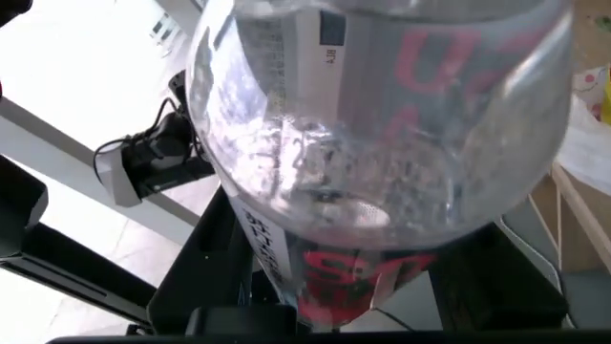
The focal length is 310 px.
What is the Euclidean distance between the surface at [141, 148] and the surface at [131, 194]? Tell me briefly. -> Just about 9.9 cm.
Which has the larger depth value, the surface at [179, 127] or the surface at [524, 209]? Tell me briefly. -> The surface at [524, 209] is further.
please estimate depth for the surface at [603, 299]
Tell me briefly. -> About 85.7 cm.
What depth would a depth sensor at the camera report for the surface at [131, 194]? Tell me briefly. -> Maybe 59.0 cm.
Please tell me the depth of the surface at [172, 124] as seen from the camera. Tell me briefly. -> Maybe 53.4 cm.
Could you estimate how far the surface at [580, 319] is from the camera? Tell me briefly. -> Depth: 86.0 cm.
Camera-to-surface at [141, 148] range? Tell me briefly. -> Around 55.6 cm.
